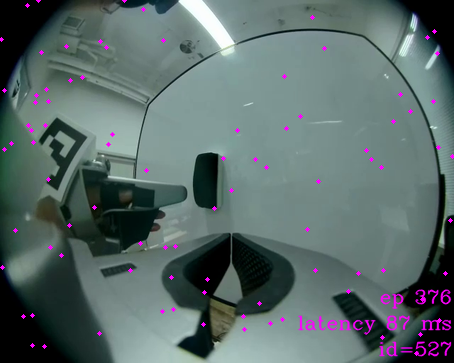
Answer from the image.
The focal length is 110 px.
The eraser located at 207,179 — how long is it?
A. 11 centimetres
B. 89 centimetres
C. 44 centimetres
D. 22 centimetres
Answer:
A
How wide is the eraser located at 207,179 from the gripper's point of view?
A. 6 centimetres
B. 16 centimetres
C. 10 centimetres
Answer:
A
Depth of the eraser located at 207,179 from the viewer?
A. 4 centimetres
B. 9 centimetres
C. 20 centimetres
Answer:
C
